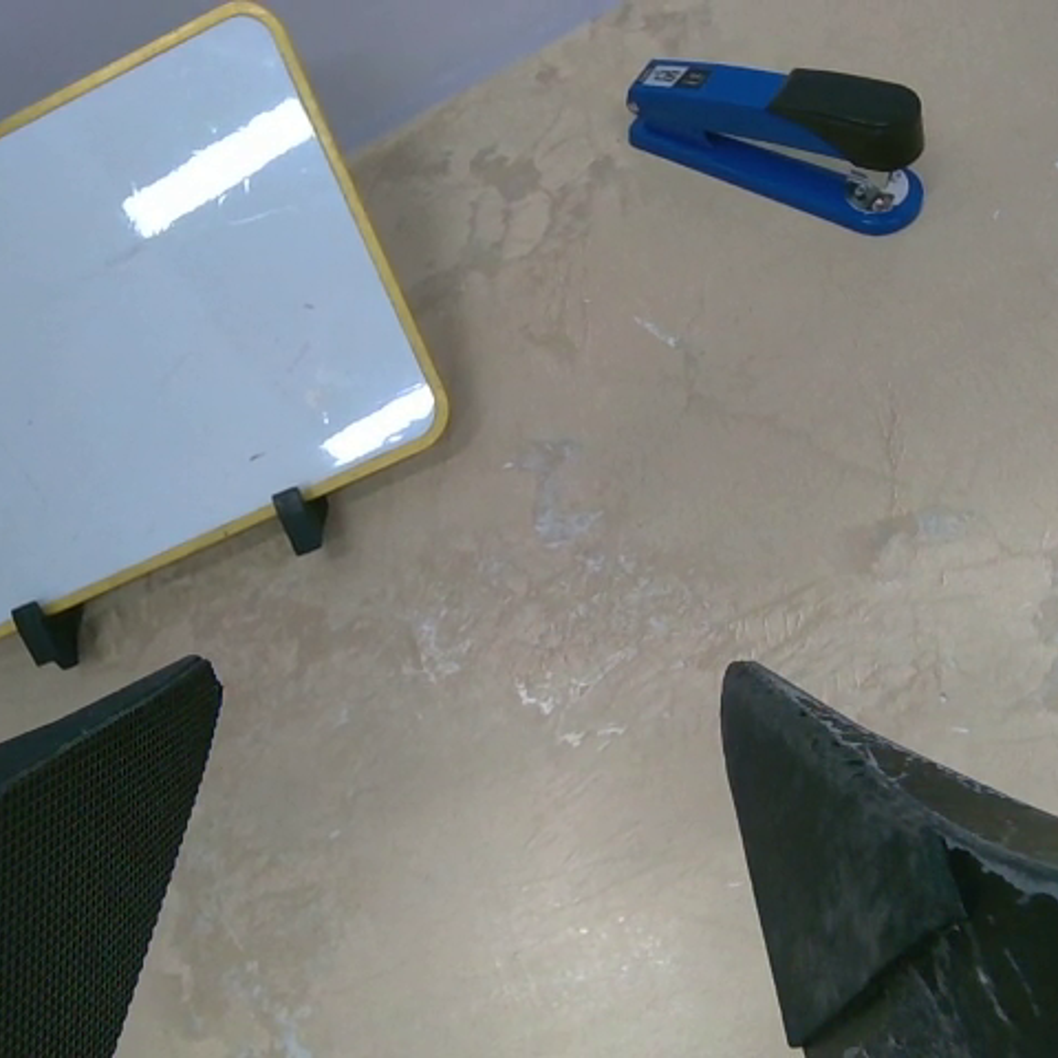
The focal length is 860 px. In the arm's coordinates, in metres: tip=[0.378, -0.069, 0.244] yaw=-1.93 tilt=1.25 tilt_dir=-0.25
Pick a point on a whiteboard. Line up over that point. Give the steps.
Whiteboard: pixel (104, 331)
Where the gripper would land: (653, 804)
Offset right in the image ≈ -0.229 m
Offset up in the image ≈ 0.210 m
Image right, in the arm's axes = (cos(yaw), sin(yaw)) = (cos(-1.93), sin(-1.93)) = (-0.352, -0.936)
Image up, in the arm's axes = (-sin(yaw), cos(yaw)) = (0.936, -0.352)
Move = offset right * image right + offset up * image up = -0.229 * (-0.352, -0.936) + 0.210 * (0.936, -0.352) = (0.277, 0.140) m
Goal = tip + move = (0.378, -0.069) + (0.277, 0.140) = (0.655, 0.071) m
Distance to move = sqrt(0.277^2 + 0.140^2) = 0.310 m
Already lined up (within 0.02 m)? 0.310 >= 0.02, so no
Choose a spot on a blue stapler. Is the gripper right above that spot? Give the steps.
Blue stapler: pixel (708, 115)
Where the gripper would land: (653, 804)
Offset right in the image ≈ 0.054 m
Offset up in the image ≈ 0.311 m
Image right, in the arm's axes = (cos(yaw), sin(yaw)) = (cos(-1.93), sin(-1.93)) = (-0.352, -0.936)
Image up, in the arm's axes = (-sin(yaw), cos(yaw)) = (0.936, -0.352)
Move = offset right * image right + offset up * image up = 0.054 * (-0.352, -0.936) + 0.311 * (0.936, -0.352) = (0.272, -0.160) m
Goal = tip + move = (0.378, -0.069) + (0.272, -0.160) = (0.650, -0.229) m
Distance to move = sqrt(0.272^2 + (-0.160)^2) = 0.316 m
Lined up (within 0.02 m)? 0.316 >= 0.02, so no
